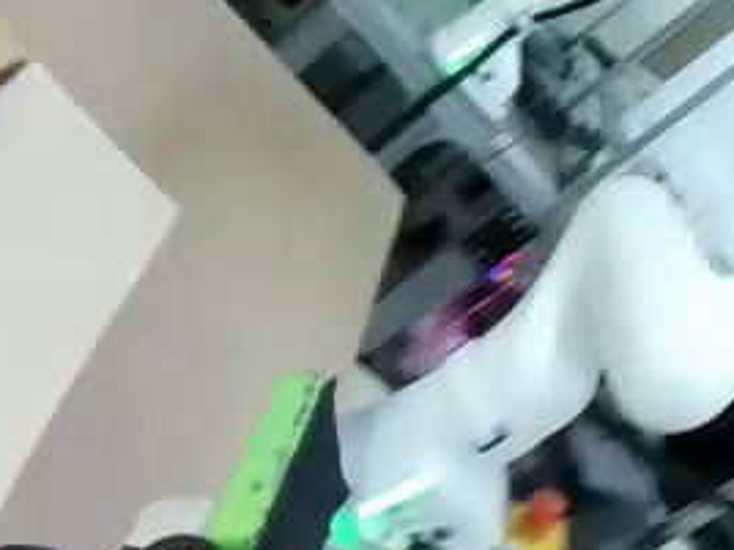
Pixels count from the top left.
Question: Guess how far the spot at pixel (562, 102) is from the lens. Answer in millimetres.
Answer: Depth: 2097 mm.

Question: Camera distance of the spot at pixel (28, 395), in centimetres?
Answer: Its depth is about 41.9 cm.

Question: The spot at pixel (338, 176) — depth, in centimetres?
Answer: Its depth is about 97.4 cm.

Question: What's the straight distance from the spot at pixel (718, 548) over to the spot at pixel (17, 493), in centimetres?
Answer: Around 94.6 cm, point to point.

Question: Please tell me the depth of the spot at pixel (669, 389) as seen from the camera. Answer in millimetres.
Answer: The depth is 744 mm.

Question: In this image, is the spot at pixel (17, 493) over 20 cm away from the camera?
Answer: yep

